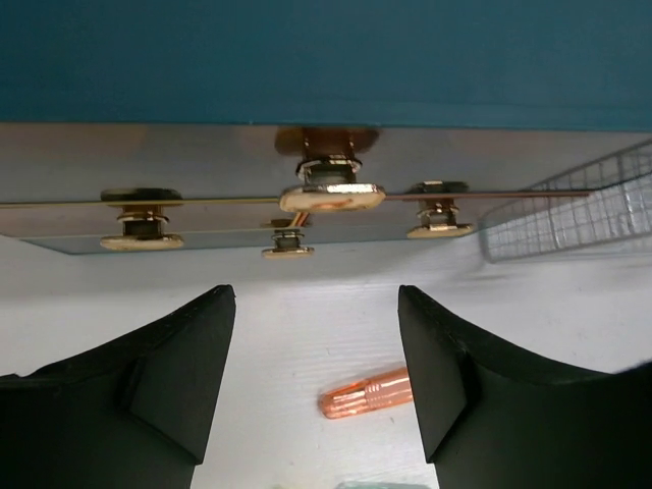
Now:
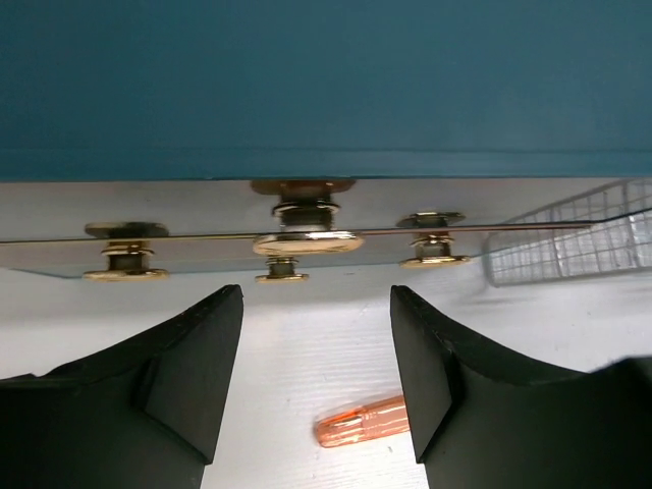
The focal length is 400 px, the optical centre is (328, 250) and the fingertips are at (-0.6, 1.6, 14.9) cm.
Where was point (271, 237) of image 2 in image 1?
[297, 190]
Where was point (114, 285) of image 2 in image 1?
[125, 259]
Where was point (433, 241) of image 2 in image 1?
[439, 210]
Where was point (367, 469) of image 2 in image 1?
[370, 439]
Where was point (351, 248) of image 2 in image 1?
[371, 206]
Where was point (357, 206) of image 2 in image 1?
[377, 163]
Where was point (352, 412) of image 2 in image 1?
[356, 384]
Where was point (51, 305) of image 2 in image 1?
[57, 283]
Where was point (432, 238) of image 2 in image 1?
[438, 207]
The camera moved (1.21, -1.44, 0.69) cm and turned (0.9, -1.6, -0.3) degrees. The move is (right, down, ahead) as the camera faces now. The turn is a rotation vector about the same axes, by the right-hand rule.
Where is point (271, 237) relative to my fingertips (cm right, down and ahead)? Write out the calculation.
Match in image 1: (297, 190)
Lens distortion: small
Corrected for the turn = (297, 190) rotated by (-0.9, 1.6, 0.3) degrees = (309, 196)
Parallax in y = 196 - 237 = -41 px
Pixels from centre = 196 - 250 = -54 px
Depth = (focal length × move down - pixels from centre × move ahead) / parallax = (400 × (-1.44) - (-54) × 0.69) / (-41) = (-576 - (-37.26)) / (-41) = -538.74 / (-41) = 13.1 cm
Right of the camera = (x - centre x) × depth / focal length = (271 - 328) × 13.1 / 400 = -1.9 cm
Down from the camera = (y - centre y) × depth / focal length = (237 - 250) × 13.1 / 400 = -0.4 cm
Offset = (right, down, depth) - fingertips = (-1.9, -0.4, 13.1) - (-0.6, 1.6, 14.9) = (-1.3, -2.0, -1.8) cm
If I closed now, would that point be between the fingertips? no
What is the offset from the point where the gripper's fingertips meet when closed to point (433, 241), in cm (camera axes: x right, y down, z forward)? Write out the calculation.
Match in image 1: (439, 210)
Lens distortion: small
Corrected for the turn = (439, 210) rotated by (-0.9, 1.6, 0.3) degrees = (451, 217)
Parallax in y = 217 - 241 = -24 px
Pixels from centre = 217 - 250 = -33 px
Depth = (focal length × move down - pixels from centre × move ahead) / parallax = (400 × (-1.44) - (-33) × 0.69) / (-24) = (-576 - (-22.77)) / (-24) = -553.23 / (-24) = 23.1 cm
Right of the camera = (x - centre x) × depth / focal length = (433 - 328) × 23.1 / 400 = 6.1 cm
Down from the camera = (y - centre y) × depth / focal length = (241 - 250) × 23.1 / 400 = -0.5 cm
Offset = (right, down, depth) - fingertips = (6.1, -0.5, 23.1) - (-0.6, 1.6, 14.9) = (6.7, -2.1, 8.2) cm
If I closed now, would that point be between the fingertips? no
